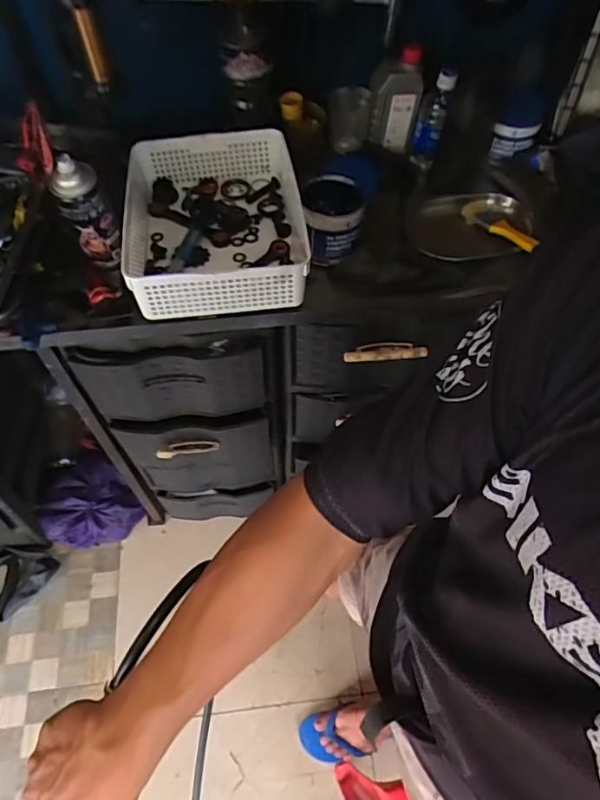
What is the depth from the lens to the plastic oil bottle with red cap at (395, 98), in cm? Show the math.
Edge pixels: (406, 45), (400, 153)
Actual size across the line of sight ≈ 18.0 cm
Size in the image = √((406 − 400)² + (153 − 45)²) = 108 px
Focal length ≈ 530 px
Depth = focal length × actual size ÷ size in the image = 530 × 18.0 ÷ 108 = 88.3 cm
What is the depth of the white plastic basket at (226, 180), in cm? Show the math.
Edge pixels: (216, 134), (216, 316)
Actual size across the line of sight ≈ 27.6 cm
Size in the image = 316 − 134 = 182 px
Depth = focal length × actual size ÷ size in the image = 530 × 27.6 ÷ 182 = 80.4 cm
